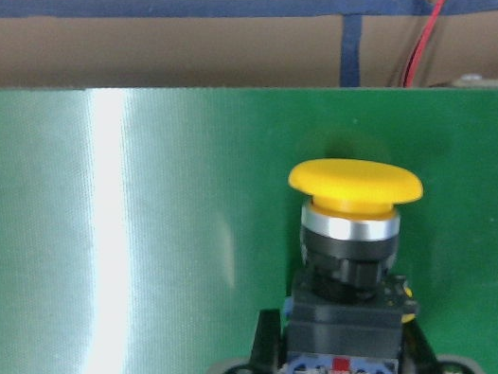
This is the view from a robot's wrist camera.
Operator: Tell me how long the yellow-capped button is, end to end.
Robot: 1.6 in
